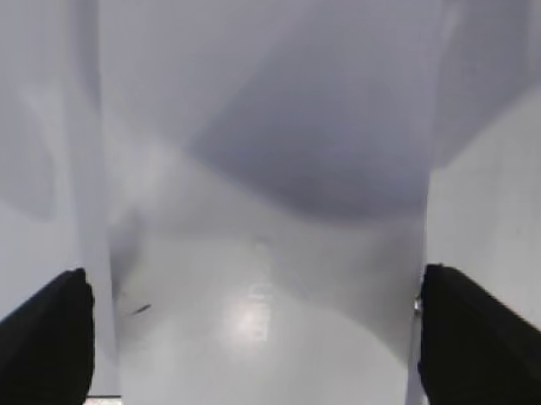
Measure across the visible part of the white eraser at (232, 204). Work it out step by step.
Real size ≈ 6.1 cm
Edge pixels: (111, 204), (426, 204)
Size in the image = 426 - 111 = 315 px
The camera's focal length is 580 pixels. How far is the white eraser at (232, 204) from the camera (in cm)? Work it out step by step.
Distance from the camera = focal length * real size / size in the image = 580 * 6.1 / 315 = 11.2 cm
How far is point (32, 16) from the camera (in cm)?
14.0
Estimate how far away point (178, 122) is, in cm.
11.0
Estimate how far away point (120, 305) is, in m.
0.121
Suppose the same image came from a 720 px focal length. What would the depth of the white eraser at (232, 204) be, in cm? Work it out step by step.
Distance from the camera = focal length * real size / size in the image = 720 * 6.1 / 315 = 13.9 cm
